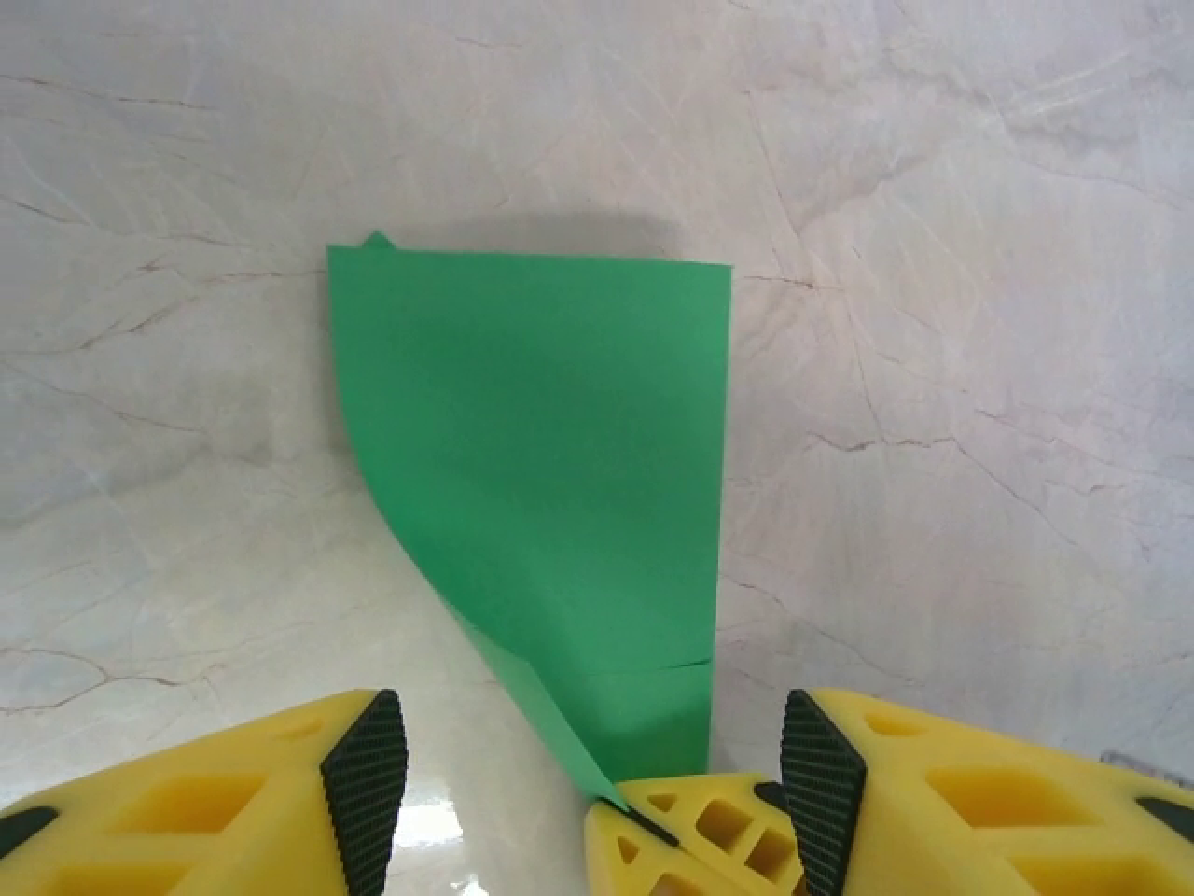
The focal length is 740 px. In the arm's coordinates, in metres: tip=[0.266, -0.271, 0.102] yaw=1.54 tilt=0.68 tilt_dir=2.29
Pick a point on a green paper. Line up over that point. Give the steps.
Green paper: at (560, 448)
Spot straight below the gripper: (400, 605)
Gap right in the image ≈ 0.037 m
Gap up in the image ≈ 0.034 m
Image right, in the arm's axes = (cos(yaw), sin(yaw)) = (cos(1.54), sin(1.54)) = (0.031, 1.000)
Image up, in the arm's axes = (-sin(yaw), cos(yaw)) = (-1.000, 0.031)
Move = gap right × image right + gap up × image up = 0.037 × (0.031, 1.000) + 0.034 × (-1.000, 0.031) = (-0.033, 0.038) m
Goal = tip + move = (0.266, -0.271) + (-0.033, 0.038) = (0.233, -0.233) m
Distance to move = √((-0.033)² + 0.038²) = 0.050 m
Lined up to begin with (within 0.02 m)? 0.050 ≥ 0.02, so no
